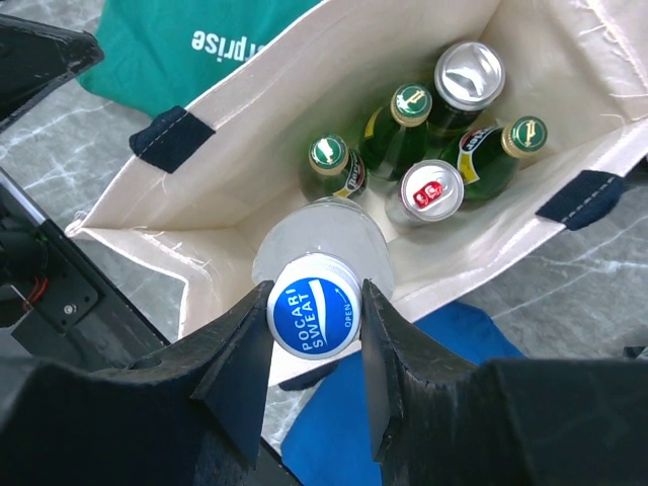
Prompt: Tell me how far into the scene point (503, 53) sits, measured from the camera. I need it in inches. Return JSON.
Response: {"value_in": 13.0}

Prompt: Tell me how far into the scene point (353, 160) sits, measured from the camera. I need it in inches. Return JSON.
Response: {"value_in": 13.1}

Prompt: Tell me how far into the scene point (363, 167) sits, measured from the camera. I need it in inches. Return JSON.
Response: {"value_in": 14.4}

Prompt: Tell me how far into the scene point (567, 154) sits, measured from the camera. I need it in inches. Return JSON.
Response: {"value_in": 11.9}

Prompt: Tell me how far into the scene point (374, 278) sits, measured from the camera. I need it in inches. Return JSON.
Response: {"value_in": 6.4}

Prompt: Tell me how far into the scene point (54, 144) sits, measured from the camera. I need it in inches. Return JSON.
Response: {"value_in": 18.9}

